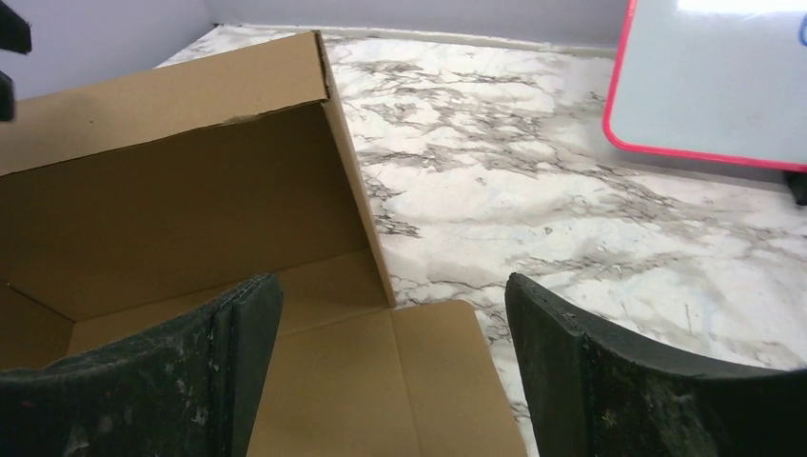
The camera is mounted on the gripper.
The whiteboard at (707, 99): how far in front of the fingers, along the direction the hand points? Tell me briefly. -> Close to 20.5 centimeters.
For this image, determine the depth of the cardboard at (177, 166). Answer in a sentence. -> The camera is 22.2 centimeters from the cardboard.
Say whether the arm needs to shift left or right to align with the whiteboard. Answer in a sentence. -> It's right for the whiteboard.
How far to the side of the end effector does the cardboard lie? Tell me briefly. -> Just about 11.8 centimeters left.
